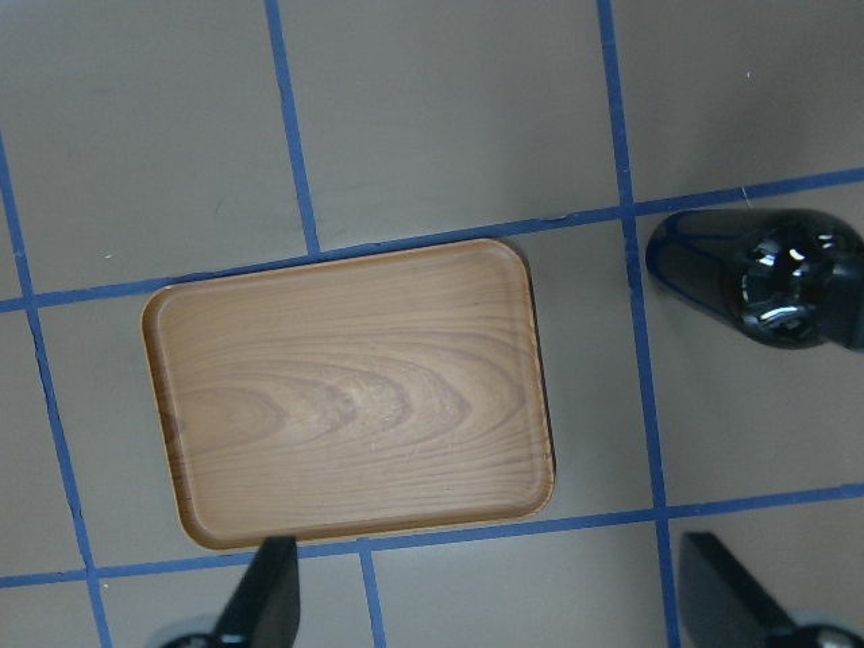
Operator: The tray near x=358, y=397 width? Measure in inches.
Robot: Approximately 12.3 inches
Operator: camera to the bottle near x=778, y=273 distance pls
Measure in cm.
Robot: Approximately 30.3 centimetres
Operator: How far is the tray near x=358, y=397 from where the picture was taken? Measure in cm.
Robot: Approximately 50.1 centimetres
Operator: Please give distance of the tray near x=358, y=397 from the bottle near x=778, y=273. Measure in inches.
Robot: Approximately 12.4 inches
